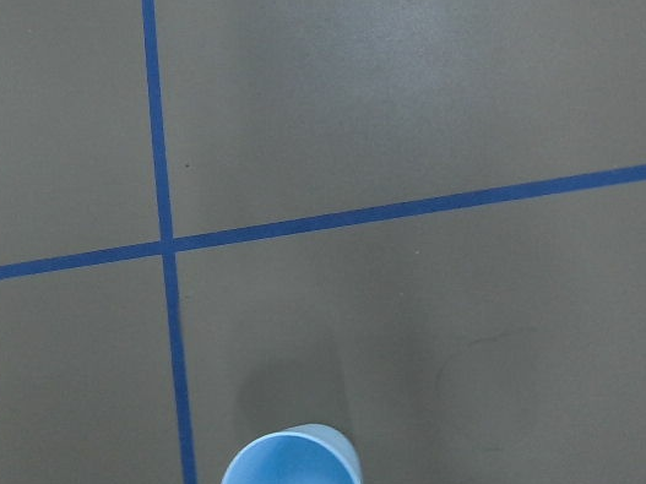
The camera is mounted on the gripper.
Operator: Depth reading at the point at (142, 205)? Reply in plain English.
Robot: In camera coordinates, the point at (142, 205) has a depth of 41.6cm.
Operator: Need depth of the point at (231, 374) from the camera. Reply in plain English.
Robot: Judging by eye, the point at (231, 374) is 39.1cm from the camera.
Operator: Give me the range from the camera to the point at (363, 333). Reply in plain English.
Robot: The estimated depth of the point at (363, 333) from the camera is 38.1cm.
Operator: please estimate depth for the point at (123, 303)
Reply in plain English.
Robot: From where the picture was taken, the point at (123, 303) is about 40.9cm away.
